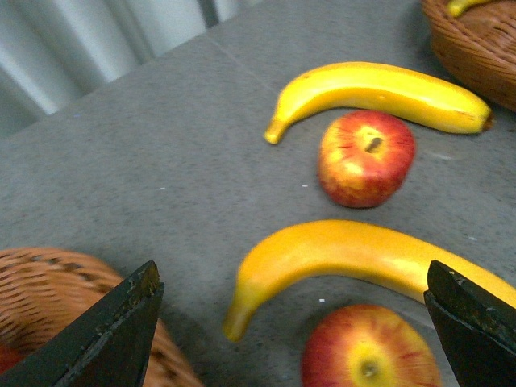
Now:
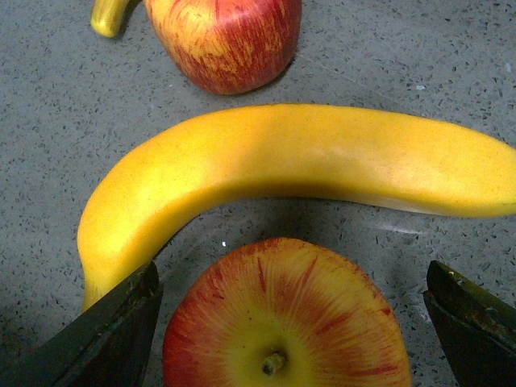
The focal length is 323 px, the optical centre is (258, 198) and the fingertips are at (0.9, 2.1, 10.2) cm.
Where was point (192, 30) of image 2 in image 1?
[347, 174]
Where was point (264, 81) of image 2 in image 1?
[372, 206]
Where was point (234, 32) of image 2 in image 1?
[371, 182]
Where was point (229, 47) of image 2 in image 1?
[364, 187]
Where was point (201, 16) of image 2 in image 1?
[355, 169]
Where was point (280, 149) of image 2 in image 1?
[381, 254]
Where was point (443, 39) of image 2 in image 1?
[494, 212]
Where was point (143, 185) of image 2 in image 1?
[294, 249]
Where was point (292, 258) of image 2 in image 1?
[389, 318]
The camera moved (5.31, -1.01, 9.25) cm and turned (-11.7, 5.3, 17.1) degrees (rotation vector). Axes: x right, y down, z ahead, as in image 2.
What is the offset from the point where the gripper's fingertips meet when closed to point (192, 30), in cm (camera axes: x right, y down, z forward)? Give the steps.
Match in image 1: (347, 174)
Lens distortion: small
Corrected for the turn = (347, 174) rotated by (11.7, -5.3, -17.1) degrees = (298, 86)
Parallax in x = 298 - 192 = 106 px
Pixels from centre = 298 - 258 = 40 px
Depth = (focal length × move right - pixels from centre × move ahead) / parallax = (323 × 5.31 - 40 × 9.25) / 106 = (1715.13 - 370) / 106 = 1345.13 / 106 = 12.7 cm
Right of the camera = (x - centre x) × depth / focal length = (192 - 258) × 12.7 / 323 = -2.6 cm
Down from the camera = (y - centre y) × depth / focal length = (30 - 198) × 12.7 / 323 = -6.6 cm
Offset = (right, down, depth) - fingertips = (-2.6, -6.6, 12.7) - (0.9, 2.1, 10.2) = (-3.5, -8.7, 2.5) cm
If I closed now, would that point be between the fingertips? no
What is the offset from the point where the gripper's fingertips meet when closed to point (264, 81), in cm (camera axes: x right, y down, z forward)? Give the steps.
Match in image 1: (372, 206)
Lens distortion: small
Corrected for the turn = (372, 206) rotated by (11.7, -5.3, -17.1) degrees = (330, 111)
Parallax in x = 330 - 264 = 66 px
Pixels from centre = 330 - 258 = 72 px
Depth = (focal length × move right - pixels from centre × move ahead) / parallax = (323 × 5.31 - 72 × 9.25) / 66 = (1715.13 - 666) / 66 = 1049.13 / 66 = 15.9 cm
Right of the camera = (x - centre x) × depth / focal length = (264 - 258) × 15.9 / 323 = 0.3 cm
Down from the camera = (y - centre y) × depth / focal length = (81 - 198) × 15.9 / 323 = -5.8 cm
Offset = (right, down, depth) - fingertips = (0.3, -5.8, 15.9) - (0.9, 2.1, 10.2) = (-0.6, -7.9, 5.7) cm
If I closed now, would that point be between the fingertips? no
